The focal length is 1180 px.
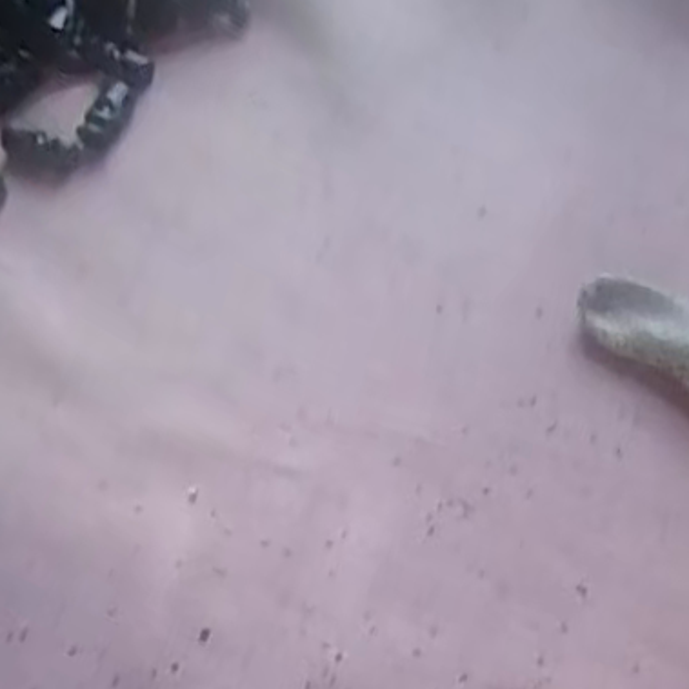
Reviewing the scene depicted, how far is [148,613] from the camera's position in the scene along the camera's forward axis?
0.333 meters

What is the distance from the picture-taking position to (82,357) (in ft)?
1.283

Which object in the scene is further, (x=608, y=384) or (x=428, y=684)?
(x=608, y=384)

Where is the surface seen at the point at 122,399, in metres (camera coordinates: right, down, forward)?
(-0.070, 0.017, 0.380)

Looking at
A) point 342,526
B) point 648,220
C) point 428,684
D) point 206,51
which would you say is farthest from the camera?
point 206,51

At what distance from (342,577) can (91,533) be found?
0.076 m

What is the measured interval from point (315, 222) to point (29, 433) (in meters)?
0.125

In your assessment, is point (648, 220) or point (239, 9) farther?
point (239, 9)

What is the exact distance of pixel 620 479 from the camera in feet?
1.160

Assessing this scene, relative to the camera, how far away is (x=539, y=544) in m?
0.340

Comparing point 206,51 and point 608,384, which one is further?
point 206,51

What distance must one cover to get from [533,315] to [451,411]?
4.9cm

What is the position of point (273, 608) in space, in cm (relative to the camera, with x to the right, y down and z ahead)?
(-2.0, 7.4, 33.2)

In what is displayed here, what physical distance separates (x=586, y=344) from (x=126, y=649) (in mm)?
173

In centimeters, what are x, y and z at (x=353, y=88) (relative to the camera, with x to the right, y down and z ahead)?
(0.4, -10.4, 48.1)

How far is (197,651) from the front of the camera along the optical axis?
325 mm

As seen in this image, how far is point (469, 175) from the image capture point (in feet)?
1.445

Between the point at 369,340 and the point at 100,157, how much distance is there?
13.1cm

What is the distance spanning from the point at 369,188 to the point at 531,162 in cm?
6.1

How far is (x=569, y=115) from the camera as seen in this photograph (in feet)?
1.473

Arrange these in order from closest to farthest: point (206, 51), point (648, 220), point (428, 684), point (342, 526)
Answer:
point (428, 684) < point (342, 526) < point (648, 220) < point (206, 51)

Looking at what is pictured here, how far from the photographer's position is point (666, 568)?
33.4 cm

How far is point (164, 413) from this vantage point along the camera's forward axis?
376mm
